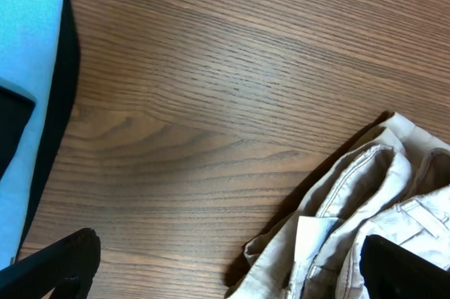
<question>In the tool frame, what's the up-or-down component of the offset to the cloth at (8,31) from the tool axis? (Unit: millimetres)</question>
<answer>Up by 62 mm</answer>
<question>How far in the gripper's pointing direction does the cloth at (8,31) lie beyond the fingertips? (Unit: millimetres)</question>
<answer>117 mm</answer>
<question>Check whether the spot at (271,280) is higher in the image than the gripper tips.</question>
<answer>No</answer>
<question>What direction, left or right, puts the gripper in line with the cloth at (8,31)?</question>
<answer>Left</answer>
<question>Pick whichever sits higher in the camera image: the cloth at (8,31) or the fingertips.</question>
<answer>The cloth at (8,31)</answer>
